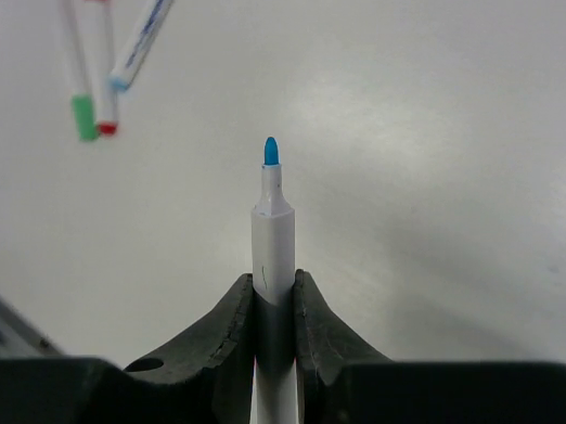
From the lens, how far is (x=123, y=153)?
296mm

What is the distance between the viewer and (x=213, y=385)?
0.199ft

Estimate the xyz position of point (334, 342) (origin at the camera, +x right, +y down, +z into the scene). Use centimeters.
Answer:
(1.0, 2.6, 8.5)

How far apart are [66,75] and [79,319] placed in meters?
0.181

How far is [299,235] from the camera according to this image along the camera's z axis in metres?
0.238

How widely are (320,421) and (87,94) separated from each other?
12.38 inches

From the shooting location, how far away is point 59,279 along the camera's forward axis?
1.066 feet

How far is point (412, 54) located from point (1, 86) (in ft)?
1.074

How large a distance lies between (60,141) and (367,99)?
0.767ft

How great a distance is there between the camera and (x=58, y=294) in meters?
0.326

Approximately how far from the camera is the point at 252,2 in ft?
0.825

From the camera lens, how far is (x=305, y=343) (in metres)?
0.085

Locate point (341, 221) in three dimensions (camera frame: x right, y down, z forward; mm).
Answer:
(31, 5, 227)

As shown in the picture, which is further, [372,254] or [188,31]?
[188,31]

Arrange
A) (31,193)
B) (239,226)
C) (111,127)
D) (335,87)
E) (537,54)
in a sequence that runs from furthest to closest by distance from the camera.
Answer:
(31,193) > (111,127) > (239,226) > (335,87) > (537,54)

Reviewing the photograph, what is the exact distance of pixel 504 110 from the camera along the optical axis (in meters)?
0.193

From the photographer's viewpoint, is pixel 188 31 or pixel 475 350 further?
pixel 188 31

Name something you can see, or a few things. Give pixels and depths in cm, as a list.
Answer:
- white pen barrel (273, 236): 11.9 cm
